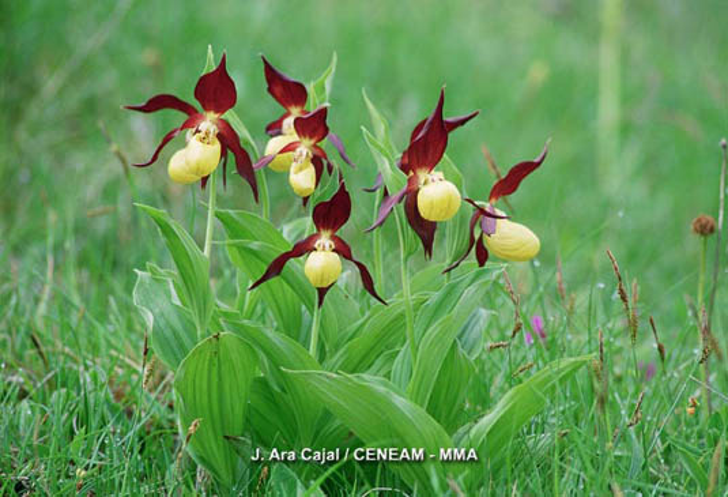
**Question:** Checking: how far is the lady's slipper orchid flower near x=425, y=181 from my camera right now?
**Answer:** 24.2 inches.

**Question:** Quick one: depth of the green pleated leaf near x=385, y=422?
**Answer:** 24.5 inches.

**Question:** Camera distance of the orchid flower cluster near x=313, y=165?
**Answer:** 25.7 inches.

**Question:** What's the distance from my viewpoint to the orchid plant clump near x=319, y=311?
**Answer:** 25.3 inches.

**Question:** How far would I have to move to get from the orchid flower cluster near x=313, y=165 to the orchid plant clump near x=319, y=311 in a straight line?
**Answer:** 3.2 inches.

**Question:** Find the depth of the dark maroon sepal near x=427, y=142.
**Answer:** 24.0 inches.

**Question:** If you stretched a string from the green pleated leaf near x=385, y=422 straight to the lady's slipper orchid flower near x=425, y=181, how long would it be?
**Answer:** 5.1 inches.

